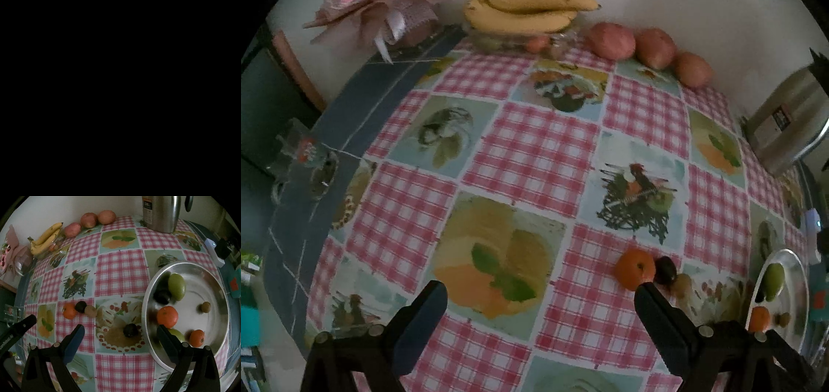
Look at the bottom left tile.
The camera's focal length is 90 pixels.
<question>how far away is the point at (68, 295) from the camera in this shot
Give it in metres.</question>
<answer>0.218 m</answer>
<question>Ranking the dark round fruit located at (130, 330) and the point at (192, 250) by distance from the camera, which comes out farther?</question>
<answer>The point at (192, 250)</answer>
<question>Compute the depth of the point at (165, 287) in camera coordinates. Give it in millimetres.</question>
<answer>172 mm</answer>
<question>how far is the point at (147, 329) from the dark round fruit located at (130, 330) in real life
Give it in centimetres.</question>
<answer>3.1 cm</answer>
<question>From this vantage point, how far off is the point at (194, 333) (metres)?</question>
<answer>0.125 m</answer>
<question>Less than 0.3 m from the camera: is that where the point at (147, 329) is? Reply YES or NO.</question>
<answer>YES</answer>
